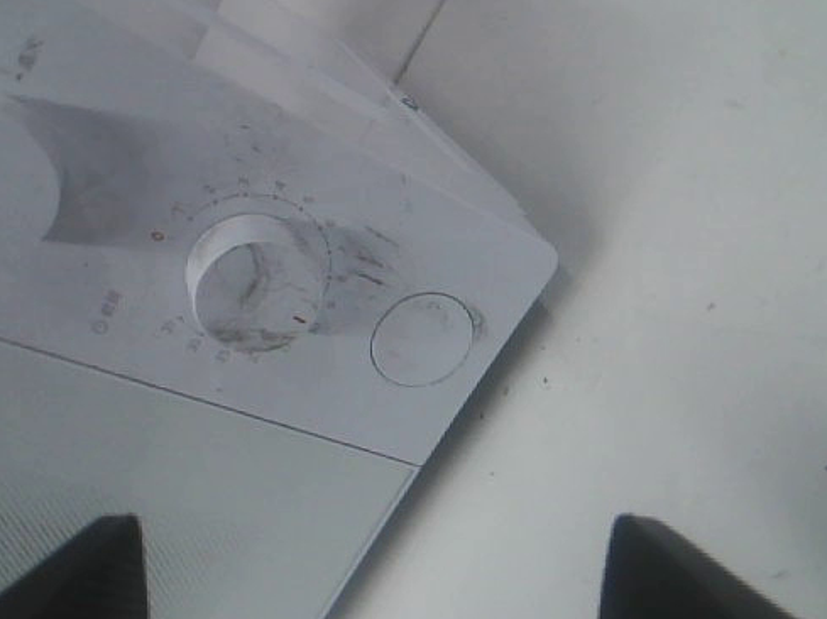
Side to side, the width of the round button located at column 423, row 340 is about 3.5 cm.
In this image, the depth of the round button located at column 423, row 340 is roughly 27.8 cm.
